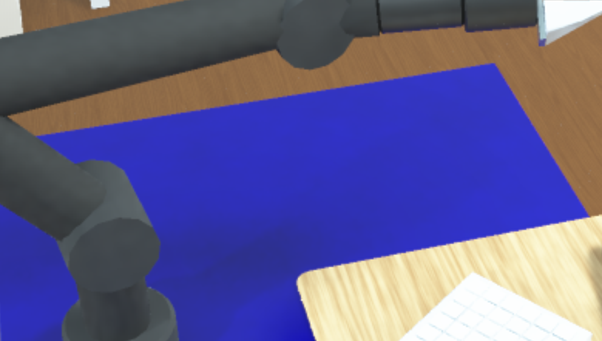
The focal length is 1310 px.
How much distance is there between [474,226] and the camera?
129.0 centimetres

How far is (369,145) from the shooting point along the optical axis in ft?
4.59

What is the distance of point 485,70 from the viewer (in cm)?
150.4

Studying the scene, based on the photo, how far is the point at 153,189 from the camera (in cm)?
135.6

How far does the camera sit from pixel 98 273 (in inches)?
41.88

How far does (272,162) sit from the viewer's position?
1.38 metres

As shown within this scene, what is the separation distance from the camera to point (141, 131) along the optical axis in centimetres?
143.5

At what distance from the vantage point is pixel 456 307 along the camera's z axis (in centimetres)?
117.4
